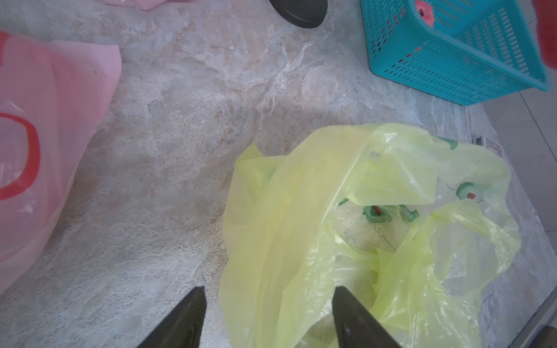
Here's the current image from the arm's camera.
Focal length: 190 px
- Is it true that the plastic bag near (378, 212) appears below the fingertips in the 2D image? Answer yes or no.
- No.
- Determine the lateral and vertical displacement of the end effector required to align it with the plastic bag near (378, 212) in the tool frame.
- 15.1 centimetres right and 7.4 centimetres down.
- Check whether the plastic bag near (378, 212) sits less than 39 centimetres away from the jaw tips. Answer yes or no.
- Yes.
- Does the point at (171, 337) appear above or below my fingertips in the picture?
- Below.
